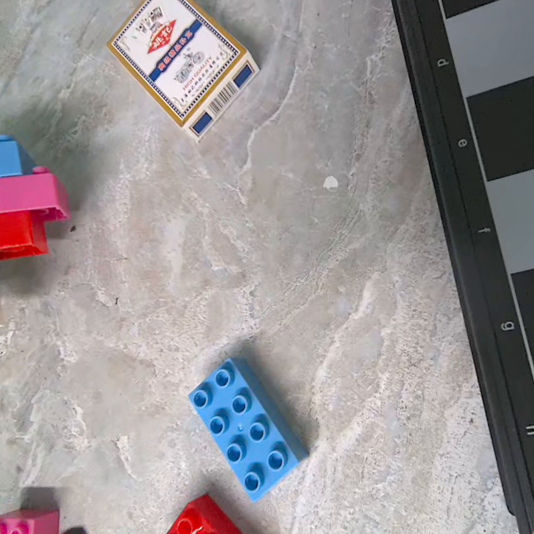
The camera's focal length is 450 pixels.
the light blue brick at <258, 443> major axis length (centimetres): 6.0
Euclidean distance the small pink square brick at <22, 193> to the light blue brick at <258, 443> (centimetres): 19.1
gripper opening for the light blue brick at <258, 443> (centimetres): 3.6
